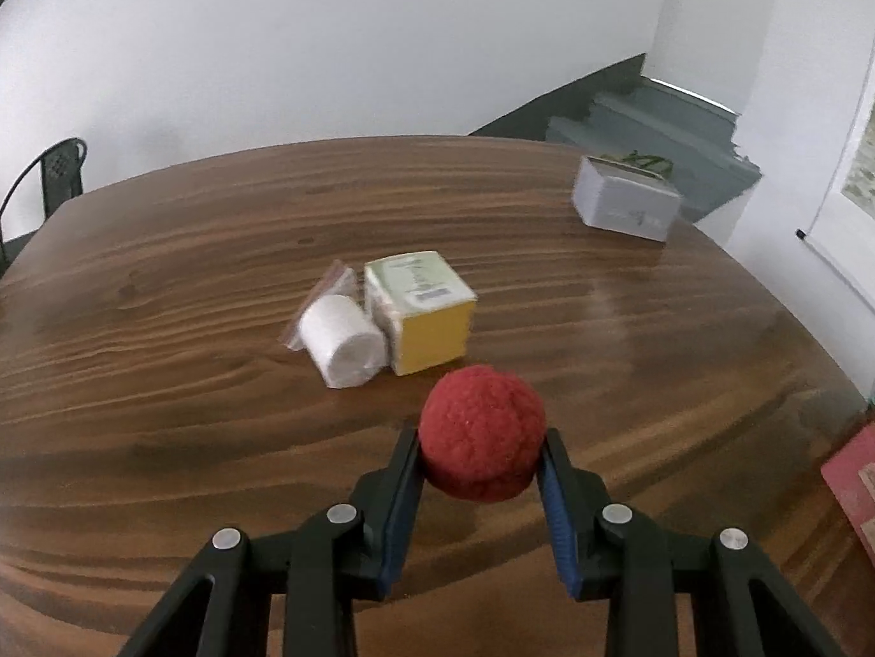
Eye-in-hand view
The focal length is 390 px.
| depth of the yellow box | 0.195 m. |
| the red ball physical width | 0.034 m. |
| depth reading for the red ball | 0.099 m. |
